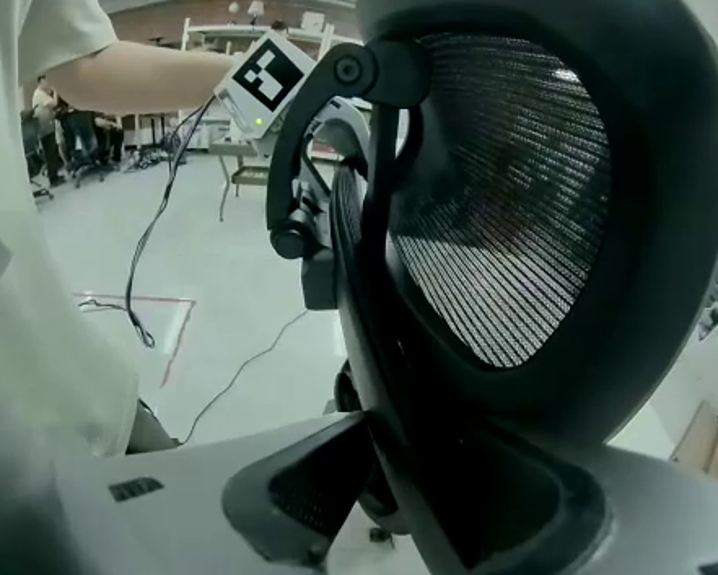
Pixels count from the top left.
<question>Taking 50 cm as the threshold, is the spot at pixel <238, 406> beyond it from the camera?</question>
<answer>Yes</answer>
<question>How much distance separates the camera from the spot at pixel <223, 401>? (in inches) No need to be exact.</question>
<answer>Approximately 41 in</answer>
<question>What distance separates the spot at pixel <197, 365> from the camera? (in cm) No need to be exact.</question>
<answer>Approximately 116 cm</answer>
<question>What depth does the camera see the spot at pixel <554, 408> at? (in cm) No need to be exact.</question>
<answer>Approximately 7 cm</answer>
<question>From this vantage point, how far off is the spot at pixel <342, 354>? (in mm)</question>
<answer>Approximately 1360 mm</answer>
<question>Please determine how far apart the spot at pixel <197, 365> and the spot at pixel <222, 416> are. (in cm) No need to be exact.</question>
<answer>Approximately 31 cm</answer>
